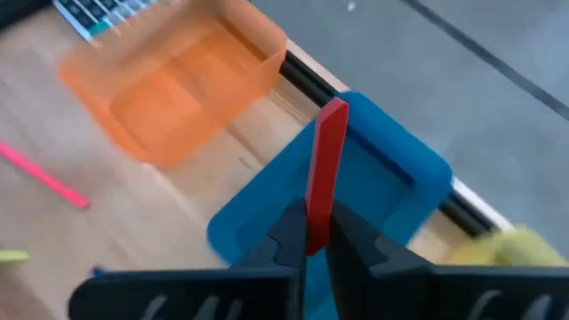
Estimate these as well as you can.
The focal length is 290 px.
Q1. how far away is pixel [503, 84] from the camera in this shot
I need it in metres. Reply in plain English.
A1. The photo places pixel [503, 84] at a depth of 1.214 metres.

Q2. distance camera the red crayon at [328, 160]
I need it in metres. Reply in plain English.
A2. Seen from the camera, the red crayon at [328, 160] lies at a depth of 0.082 metres.

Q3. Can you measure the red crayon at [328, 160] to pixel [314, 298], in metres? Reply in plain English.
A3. Pixel [314, 298] lies at a distance from the red crayon at [328, 160] of about 0.219 metres.

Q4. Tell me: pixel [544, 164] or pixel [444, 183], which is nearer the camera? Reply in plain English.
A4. In the depth comparison of pixel [544, 164] and pixel [444, 183], the closer one is pixel [444, 183].

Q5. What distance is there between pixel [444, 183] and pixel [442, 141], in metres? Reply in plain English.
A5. The segment joining pixel [444, 183] and pixel [442, 141] has a length of 0.973 metres.

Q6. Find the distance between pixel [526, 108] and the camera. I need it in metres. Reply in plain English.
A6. From where the picture was taken, pixel [526, 108] is about 1.184 metres away.

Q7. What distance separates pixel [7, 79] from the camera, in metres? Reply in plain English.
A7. From the lens, pixel [7, 79] is about 0.308 metres away.

